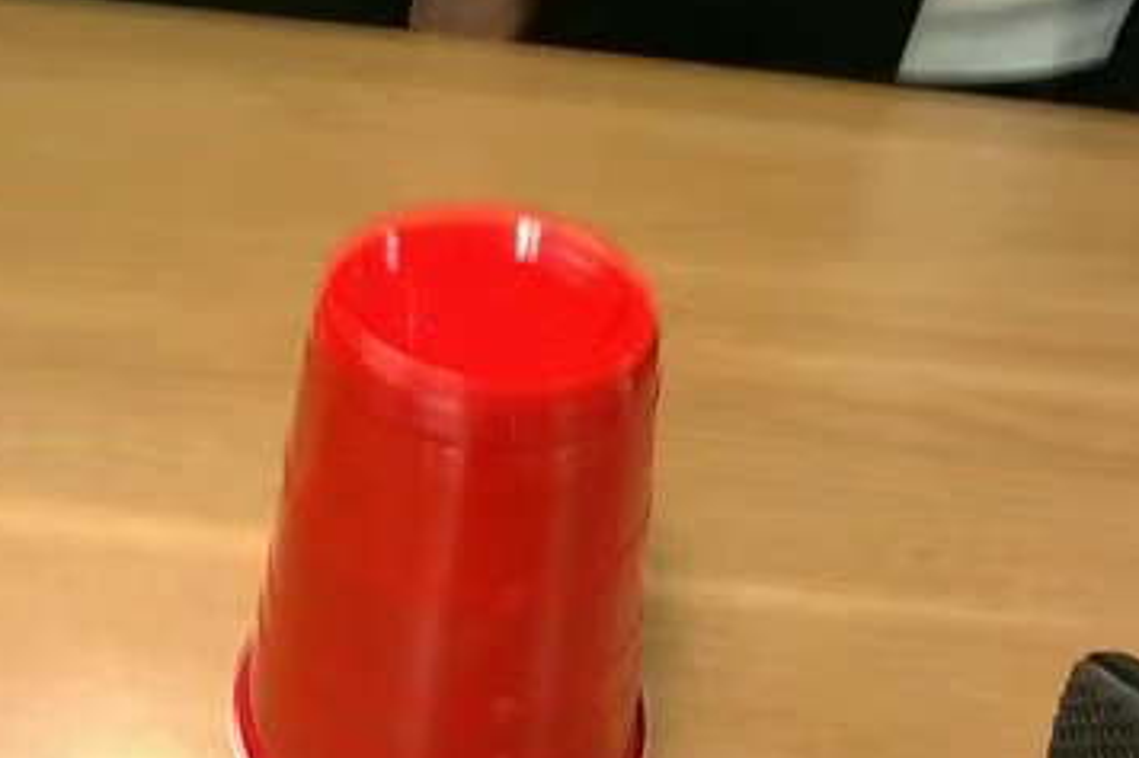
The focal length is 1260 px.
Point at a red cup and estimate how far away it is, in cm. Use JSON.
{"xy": [433, 695], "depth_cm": 22.8}
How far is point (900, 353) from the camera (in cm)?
42.3
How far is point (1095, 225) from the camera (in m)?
0.515
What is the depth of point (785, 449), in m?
0.375
